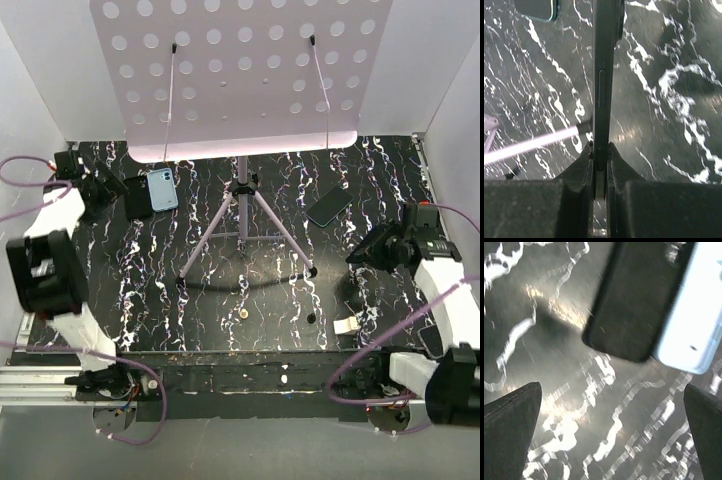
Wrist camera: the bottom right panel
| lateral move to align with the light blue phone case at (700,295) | right 97 millimetres |
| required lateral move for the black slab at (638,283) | right |
